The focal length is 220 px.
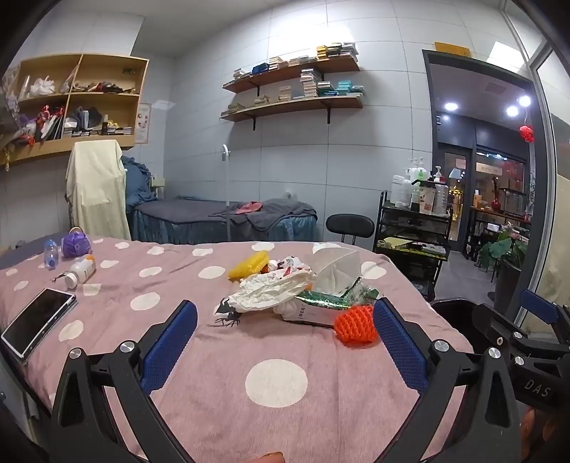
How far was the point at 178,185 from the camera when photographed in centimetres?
246.0

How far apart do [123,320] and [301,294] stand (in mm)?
324

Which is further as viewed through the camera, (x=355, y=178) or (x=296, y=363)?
(x=355, y=178)

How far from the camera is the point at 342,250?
420mm

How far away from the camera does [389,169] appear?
4.123 feet

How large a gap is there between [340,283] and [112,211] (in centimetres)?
150.3

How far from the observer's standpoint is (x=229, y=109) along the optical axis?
5.170ft

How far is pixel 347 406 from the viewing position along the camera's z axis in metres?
0.160

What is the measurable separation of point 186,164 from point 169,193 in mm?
579

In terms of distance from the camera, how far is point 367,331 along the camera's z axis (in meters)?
0.256

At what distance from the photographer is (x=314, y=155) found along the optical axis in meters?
1.510

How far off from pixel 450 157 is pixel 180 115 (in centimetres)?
469.1

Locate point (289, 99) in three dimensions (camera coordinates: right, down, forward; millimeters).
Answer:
(25, -982, 1324)

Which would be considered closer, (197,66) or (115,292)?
(115,292)

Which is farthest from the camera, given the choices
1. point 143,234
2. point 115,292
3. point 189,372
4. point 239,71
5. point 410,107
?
point 143,234

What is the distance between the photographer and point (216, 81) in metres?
1.841

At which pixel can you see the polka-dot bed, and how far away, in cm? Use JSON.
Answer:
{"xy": [276, 383], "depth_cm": 19.8}

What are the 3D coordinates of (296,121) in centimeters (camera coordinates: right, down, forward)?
(8.2, -90.2, 151.3)
